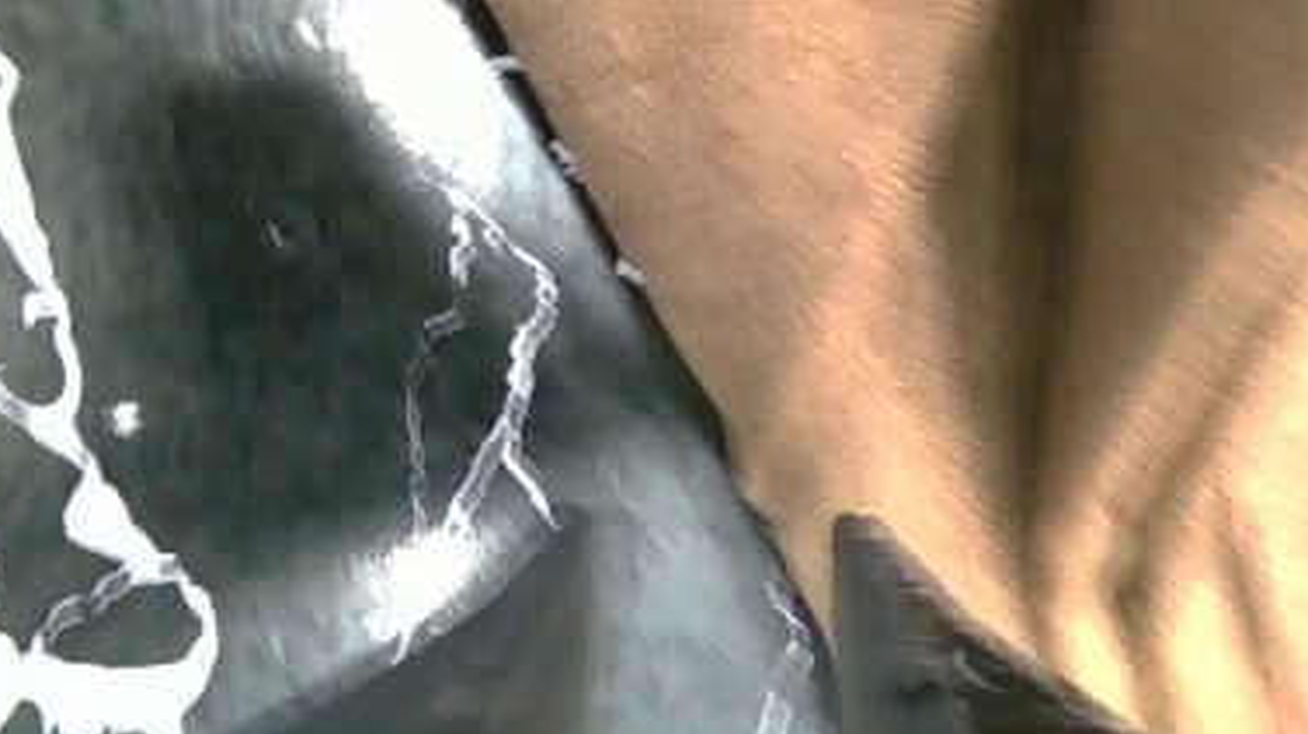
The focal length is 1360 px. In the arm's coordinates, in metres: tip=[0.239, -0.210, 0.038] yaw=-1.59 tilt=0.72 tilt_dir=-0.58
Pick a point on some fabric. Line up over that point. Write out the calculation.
Fabric: at (1003, 19)
Going straight down, the gripper lands at: (635, 475)
Offset right in the image ≈ 0.044 m
Offset up in the image ≈ 0.056 m
Image right, in the arm's axes = (cos(yaw), sin(yaw)) = (cos(-1.59), sin(-1.59)) = (-0.019, -1.000)
Image up, in the arm's axes = (-sin(yaw), cos(yaw)) = (1.000, -0.019)
Move = offset right · image right + offset up · image up = 0.044 · (-0.019, -1.000) + 0.056 · (1.000, -0.019) = (0.055, -0.045) m
Goal = tip + move = (0.239, -0.210) + (0.055, -0.045) = (0.294, -0.255) m
Distance to move = √(0.055² + (-0.045)²) = 0.071 m
Already lined up (within 0.02 m)? 0.071 ≥ 0.02, so no
